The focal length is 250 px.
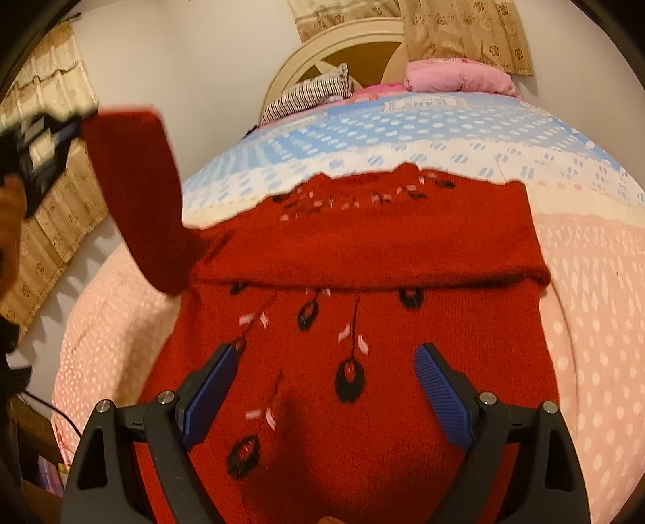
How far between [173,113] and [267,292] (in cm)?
212.8

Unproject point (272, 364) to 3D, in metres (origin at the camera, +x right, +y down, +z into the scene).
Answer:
(-0.038, 0.063, 0.170)

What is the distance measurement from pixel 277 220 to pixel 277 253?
7.8 cm

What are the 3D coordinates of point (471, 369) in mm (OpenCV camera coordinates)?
(88, 55, 122)

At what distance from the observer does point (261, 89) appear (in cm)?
149.3

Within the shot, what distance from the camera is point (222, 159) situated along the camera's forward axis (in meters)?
0.959

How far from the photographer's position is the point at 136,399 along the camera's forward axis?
19.4 cm

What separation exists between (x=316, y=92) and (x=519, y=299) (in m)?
1.562

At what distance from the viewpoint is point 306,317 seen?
0.191m

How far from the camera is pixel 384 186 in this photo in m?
0.304

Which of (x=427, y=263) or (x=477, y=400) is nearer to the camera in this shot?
(x=477, y=400)

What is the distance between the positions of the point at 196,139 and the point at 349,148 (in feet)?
6.149

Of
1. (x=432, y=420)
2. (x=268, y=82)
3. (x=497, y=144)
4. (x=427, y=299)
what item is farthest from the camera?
(x=268, y=82)

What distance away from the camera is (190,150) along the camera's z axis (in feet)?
5.363

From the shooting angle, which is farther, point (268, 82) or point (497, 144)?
point (268, 82)

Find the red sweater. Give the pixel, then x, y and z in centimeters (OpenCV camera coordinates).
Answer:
(362, 249), at (3.3, -2.4, 21.3)

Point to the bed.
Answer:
[585, 282]

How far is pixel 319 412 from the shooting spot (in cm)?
13.6

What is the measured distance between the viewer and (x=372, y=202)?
28.4 centimetres
